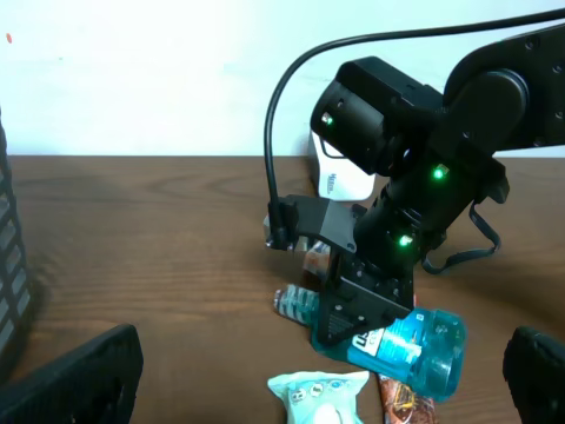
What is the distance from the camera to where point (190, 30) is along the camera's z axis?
1.835ft

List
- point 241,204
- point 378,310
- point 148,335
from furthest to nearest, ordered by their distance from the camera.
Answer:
point 241,204
point 148,335
point 378,310

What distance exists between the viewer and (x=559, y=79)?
17.9cm

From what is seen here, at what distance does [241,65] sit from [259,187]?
0.190m

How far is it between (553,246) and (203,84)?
59.0cm

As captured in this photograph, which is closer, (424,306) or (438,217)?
(438,217)

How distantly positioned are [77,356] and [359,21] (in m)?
0.621

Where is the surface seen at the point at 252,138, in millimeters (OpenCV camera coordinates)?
(-50, -126, 665)

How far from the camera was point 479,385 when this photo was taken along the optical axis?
34.5 centimetres

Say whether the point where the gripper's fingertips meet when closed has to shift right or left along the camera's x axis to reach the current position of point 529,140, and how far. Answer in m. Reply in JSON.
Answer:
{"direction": "right", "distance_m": 0.129}

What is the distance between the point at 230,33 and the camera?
56.9 centimetres

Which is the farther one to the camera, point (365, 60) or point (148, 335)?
point (148, 335)

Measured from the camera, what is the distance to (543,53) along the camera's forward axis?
0.592ft

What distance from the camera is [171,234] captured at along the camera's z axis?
489 mm

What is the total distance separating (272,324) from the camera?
0.388 meters

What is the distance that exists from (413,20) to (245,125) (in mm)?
322

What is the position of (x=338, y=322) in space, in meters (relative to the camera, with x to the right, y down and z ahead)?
(0.047, 0.092, 0.317)

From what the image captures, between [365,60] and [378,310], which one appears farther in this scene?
[378,310]

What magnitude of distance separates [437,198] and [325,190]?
1.036 feet

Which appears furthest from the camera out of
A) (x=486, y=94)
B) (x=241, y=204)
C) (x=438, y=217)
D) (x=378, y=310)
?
(x=241, y=204)

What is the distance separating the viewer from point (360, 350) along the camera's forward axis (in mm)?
321

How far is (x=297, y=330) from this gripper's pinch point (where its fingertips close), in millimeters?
301

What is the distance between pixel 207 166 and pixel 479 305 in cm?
44.8

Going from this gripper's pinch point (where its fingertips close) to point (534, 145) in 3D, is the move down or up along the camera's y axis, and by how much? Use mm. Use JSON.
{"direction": "up", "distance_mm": 71}

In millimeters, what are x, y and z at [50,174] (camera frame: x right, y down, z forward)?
(-329, -53, 575)

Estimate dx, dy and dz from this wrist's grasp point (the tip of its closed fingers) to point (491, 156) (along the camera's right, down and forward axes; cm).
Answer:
(11.2, -6.6, 11.4)

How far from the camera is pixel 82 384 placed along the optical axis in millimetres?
81
